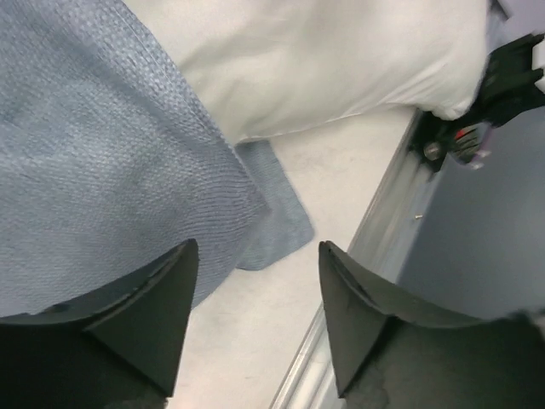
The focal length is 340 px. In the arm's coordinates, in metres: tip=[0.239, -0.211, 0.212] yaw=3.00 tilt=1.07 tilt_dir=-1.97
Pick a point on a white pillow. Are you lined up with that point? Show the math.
White pillow: at (275, 67)
Going straight down, the gripper lands at: (181, 248)
Error right in the picture ~ 0.032 m
Error up in the picture ~ 0.121 m
Picture right, in the arm's axes = (cos(yaw), sin(yaw)) = (cos(3.00), sin(3.00)) = (-0.990, 0.141)
Picture up, in the arm's axes = (-sin(yaw), cos(yaw)) = (-0.141, -0.990)
Move = error right * picture right + error up * picture up = 0.032 * (-0.990, 0.141) + 0.121 * (-0.141, -0.990) = (-0.049, -0.115) m
New position = tip + move = (0.239, -0.211) + (-0.049, -0.115) = (0.190, -0.326) m
Length of the move = sqrt((-0.049)**2 + (-0.115)**2) = 0.125 m
Lined up (within 0.02 m)? 0.125 >= 0.02, so no
